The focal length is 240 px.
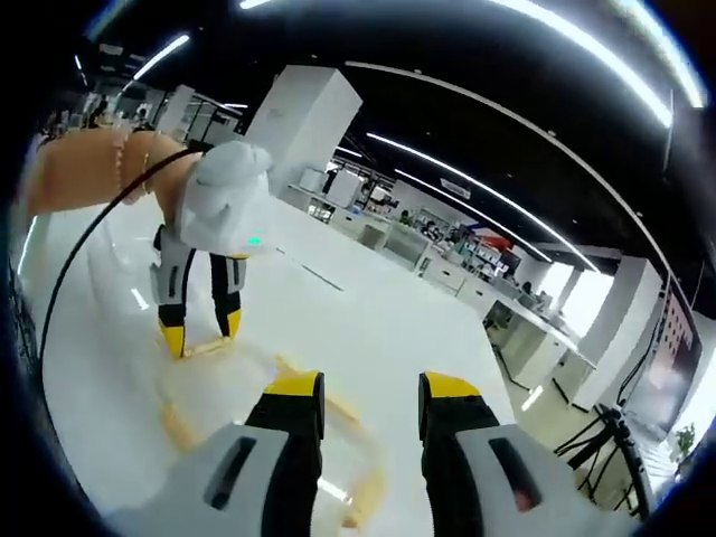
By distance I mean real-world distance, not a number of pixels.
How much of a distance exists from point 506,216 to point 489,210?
39.3cm

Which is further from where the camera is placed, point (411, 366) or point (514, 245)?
point (514, 245)

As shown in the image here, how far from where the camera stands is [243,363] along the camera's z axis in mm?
216

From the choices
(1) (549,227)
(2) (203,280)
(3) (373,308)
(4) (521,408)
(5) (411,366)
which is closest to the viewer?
(2) (203,280)

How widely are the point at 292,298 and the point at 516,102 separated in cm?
274.9

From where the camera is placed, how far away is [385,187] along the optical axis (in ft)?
15.389

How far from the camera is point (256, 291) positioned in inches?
13.98

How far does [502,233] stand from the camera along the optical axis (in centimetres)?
445.0

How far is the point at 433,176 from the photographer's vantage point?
440.0cm

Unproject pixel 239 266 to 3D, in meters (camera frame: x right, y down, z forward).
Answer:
(-0.135, -0.006, 0.218)

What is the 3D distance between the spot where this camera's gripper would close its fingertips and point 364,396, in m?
0.167

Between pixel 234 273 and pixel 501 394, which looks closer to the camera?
pixel 234 273

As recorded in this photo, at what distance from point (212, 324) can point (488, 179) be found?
471.4 cm

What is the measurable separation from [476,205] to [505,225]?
2.542ft

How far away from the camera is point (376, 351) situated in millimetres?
369

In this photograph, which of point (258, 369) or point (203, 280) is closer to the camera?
point (258, 369)

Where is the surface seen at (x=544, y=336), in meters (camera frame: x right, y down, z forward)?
(1.919, 0.701, 2.038)

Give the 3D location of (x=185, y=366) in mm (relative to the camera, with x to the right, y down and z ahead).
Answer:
(-182, 91, 164)

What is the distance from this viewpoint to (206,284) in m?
0.293

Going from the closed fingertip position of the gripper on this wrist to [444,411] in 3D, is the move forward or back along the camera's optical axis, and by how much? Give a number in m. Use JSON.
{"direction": "back", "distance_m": 0.052}

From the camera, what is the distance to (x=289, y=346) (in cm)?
28.3

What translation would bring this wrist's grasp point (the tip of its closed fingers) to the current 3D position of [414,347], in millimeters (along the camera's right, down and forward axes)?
(74, 90, 314)

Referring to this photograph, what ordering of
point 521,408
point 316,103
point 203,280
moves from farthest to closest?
point 316,103 > point 521,408 > point 203,280

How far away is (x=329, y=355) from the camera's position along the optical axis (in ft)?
1.006

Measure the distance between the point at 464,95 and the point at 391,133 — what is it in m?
2.349

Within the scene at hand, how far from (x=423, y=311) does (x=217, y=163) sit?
634mm

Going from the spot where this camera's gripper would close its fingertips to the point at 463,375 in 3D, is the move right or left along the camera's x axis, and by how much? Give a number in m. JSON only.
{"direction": "right", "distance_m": 0.174}
